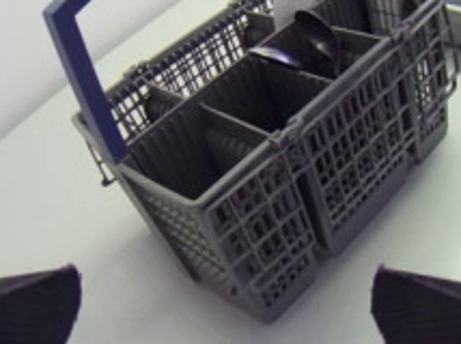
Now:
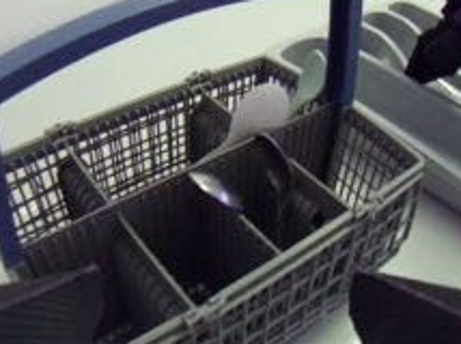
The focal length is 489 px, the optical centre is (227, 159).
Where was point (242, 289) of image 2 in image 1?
[314, 109]
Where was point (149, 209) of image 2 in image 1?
[223, 92]
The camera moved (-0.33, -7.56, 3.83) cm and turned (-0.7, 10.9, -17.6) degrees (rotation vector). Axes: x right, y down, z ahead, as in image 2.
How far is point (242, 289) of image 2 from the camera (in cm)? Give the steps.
In image 1: (314, 109)
Lens distortion: small
With the camera's turn undone = (314, 109) rotated by (0.7, -10.9, 17.6) degrees = (233, 118)
Shift in y = 118 - 289 = -171 px
Pixels from centre = 118 - 159 = -41 px
Depth = (focal length * move down - pixels from centre * move ahead) / shift = (489 * (-7.56) - (-41) * 3.83) / (-171) = (-3696.84 - (-157.03)) / (-171) = -3539.81 / (-171) = 20.7 cm
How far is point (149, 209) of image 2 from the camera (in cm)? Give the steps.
In image 1: (223, 92)
Lens distortion: small
With the camera's turn undone = (223, 92) rotated by (0.7, -10.9, 17.6) degrees = (152, 72)
Shift in y = 72 - 209 = -137 px
Pixels from centre = 72 - 159 = -87 px
Depth = (focal length * move down - pixels from centre * move ahead) / shift = (489 * (-7.56) - (-87) * 3.83) / (-137) = (-3696.84 - (-333.21)) / (-137) = -3363.63 / (-137) = 24.6 cm
